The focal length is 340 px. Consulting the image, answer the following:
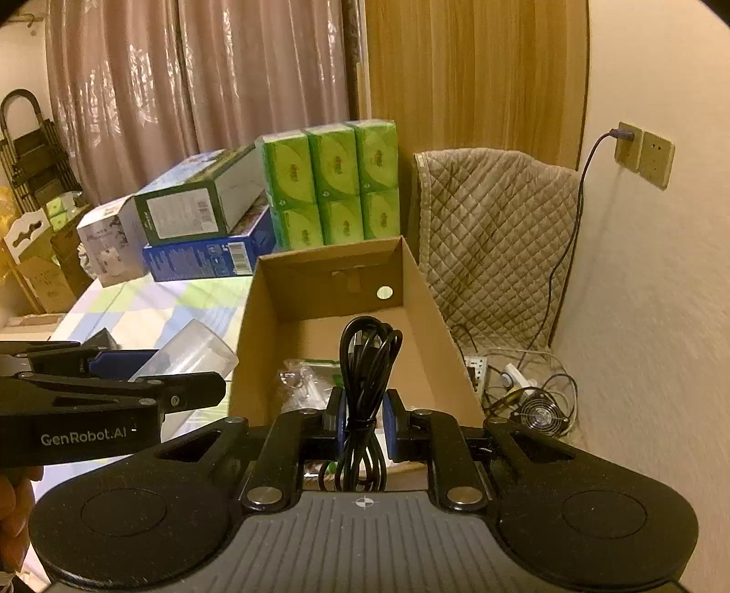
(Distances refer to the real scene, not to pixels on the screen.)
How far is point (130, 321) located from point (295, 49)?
4.231 feet

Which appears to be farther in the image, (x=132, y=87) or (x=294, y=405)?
(x=132, y=87)

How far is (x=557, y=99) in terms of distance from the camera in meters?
0.560

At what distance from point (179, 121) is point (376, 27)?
1245 millimetres

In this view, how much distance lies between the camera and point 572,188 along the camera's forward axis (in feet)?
2.119

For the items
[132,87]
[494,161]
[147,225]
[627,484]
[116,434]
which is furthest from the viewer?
[132,87]

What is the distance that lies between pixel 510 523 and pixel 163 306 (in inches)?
28.18

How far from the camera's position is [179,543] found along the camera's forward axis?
4.0cm

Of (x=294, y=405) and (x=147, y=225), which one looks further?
(x=147, y=225)

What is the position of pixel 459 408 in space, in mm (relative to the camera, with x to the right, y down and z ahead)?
(92, 88, 312)

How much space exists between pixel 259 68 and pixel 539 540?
1.709 meters

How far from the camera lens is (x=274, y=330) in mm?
512

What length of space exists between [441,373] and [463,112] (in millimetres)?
565

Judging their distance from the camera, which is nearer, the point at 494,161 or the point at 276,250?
the point at 494,161

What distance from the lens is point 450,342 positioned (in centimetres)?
32.3

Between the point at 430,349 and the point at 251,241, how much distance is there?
0.410 m

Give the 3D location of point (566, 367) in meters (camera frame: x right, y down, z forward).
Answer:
(0.548, 0.139, 0.803)

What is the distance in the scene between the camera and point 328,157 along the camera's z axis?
21.88 inches

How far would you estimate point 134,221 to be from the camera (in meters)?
0.662

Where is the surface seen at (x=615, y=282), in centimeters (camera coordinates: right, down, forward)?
(53.5, -7.3, 58.3)

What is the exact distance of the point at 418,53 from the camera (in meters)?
0.533

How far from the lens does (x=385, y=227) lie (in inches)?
26.80

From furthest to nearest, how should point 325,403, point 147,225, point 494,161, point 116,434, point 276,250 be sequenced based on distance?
point 276,250, point 494,161, point 147,225, point 325,403, point 116,434
